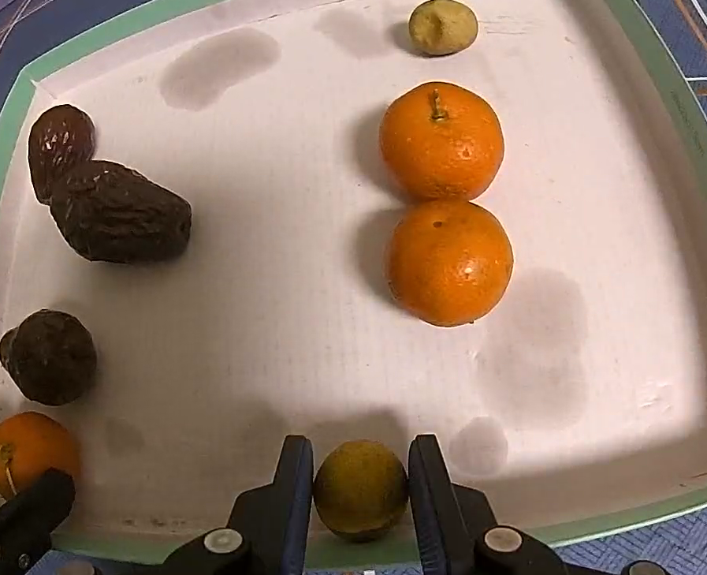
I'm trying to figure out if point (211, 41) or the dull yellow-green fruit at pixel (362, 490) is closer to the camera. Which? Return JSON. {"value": "dull yellow-green fruit at pixel (362, 490)"}
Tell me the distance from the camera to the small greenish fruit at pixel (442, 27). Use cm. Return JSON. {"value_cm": 16.2}
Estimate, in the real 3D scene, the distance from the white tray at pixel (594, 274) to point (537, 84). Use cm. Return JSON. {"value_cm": 7.9}
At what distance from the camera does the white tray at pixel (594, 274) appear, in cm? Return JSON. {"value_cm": 13.9}
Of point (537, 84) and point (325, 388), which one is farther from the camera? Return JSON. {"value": "point (537, 84)"}
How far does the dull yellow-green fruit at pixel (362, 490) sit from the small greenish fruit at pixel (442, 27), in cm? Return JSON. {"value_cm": 15.9}
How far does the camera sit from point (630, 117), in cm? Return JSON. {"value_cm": 15.5}
